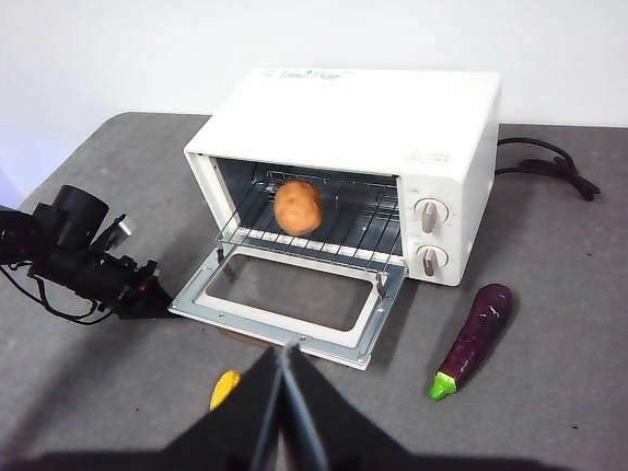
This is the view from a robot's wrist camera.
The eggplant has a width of 3.5 centimetres.
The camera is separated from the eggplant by 57.4 centimetres.
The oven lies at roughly 55.2 centimetres from the camera.
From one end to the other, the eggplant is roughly 15.0 centimetres.
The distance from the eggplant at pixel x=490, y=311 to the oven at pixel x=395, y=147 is 22.0 centimetres.
